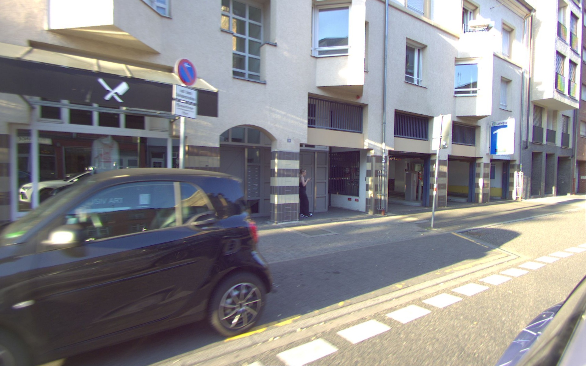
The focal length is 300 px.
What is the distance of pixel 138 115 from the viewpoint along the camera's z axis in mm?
6532

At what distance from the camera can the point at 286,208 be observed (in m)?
8.83

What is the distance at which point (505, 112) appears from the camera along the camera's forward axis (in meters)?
16.1

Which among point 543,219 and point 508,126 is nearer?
point 543,219

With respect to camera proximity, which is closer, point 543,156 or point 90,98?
point 90,98

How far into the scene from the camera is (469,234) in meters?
8.03

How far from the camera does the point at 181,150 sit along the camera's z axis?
7.40 meters

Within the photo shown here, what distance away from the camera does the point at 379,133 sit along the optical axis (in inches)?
430

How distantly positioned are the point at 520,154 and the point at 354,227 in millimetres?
14817

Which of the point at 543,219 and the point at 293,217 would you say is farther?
the point at 543,219

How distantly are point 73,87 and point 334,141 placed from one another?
7.15 meters

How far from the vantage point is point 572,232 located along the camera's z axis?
809 cm

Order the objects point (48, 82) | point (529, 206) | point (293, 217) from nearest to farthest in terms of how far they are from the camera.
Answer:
point (48, 82) < point (293, 217) < point (529, 206)

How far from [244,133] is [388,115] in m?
5.34

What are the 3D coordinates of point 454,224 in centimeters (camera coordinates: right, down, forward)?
(496, 132, 908)

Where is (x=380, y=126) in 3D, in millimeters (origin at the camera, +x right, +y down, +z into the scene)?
(3265, -1826, 10882)

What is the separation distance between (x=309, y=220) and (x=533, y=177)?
61.9ft

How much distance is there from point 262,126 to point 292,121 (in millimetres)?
1005

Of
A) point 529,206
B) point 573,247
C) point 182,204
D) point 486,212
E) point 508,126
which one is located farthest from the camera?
point 508,126

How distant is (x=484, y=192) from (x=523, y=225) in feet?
21.6

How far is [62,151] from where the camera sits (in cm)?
1114

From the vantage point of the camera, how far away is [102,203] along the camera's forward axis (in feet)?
7.82

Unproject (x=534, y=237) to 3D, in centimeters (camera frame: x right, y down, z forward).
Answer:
(606, 137, 749)
